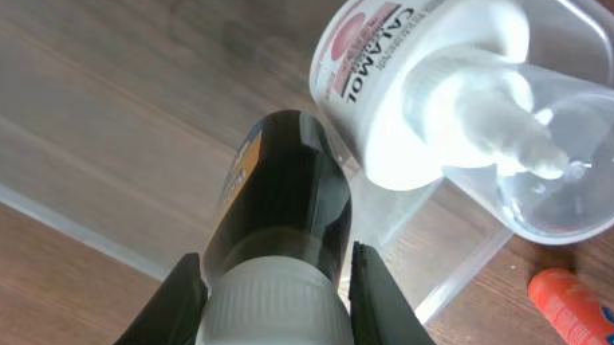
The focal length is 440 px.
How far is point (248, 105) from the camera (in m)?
0.220
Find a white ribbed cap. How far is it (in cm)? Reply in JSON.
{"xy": [275, 316], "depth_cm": 7.1}
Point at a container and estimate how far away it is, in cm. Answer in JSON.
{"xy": [58, 39], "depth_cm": 21.1}
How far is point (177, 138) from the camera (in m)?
0.227
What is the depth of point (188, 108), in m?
0.221
